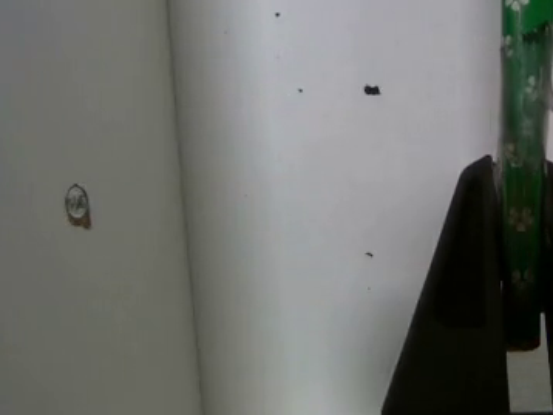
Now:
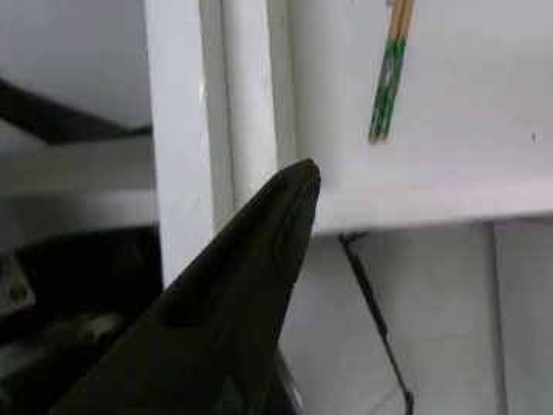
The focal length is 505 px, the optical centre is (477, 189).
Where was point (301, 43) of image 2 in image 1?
[209, 187]
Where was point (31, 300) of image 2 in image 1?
out of view
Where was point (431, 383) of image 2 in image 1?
out of view
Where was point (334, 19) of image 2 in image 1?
[268, 137]
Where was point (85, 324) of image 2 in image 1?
out of view
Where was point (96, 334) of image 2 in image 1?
out of view
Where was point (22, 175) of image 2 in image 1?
out of view
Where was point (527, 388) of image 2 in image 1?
out of view
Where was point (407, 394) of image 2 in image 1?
out of view
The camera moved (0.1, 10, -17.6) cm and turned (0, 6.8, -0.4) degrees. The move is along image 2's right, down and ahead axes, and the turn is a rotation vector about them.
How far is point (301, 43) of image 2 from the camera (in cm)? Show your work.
Same point in image 1: (209, 187)
Lens distortion: small
With the camera's turn undone = (209, 187) rotated by (0, -6.8, 0.4) degrees = (127, 185)
Shift in x = 127 - 301 = -174 px
Pixels from centre = 127 - 477 = -350 px
Depth = (focal length · move right - pixels from centre · move ahead) / shift = (505 · 0.1 - (-350) · (-17.6)) / (-174) = (50.5 - 6160) / (-174) = -6109.5 / (-174) = 35.1 cm
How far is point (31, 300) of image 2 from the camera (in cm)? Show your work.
Same point in image 1: out of view, so can't triangulate
Estimated depth ≈ 44.1 cm
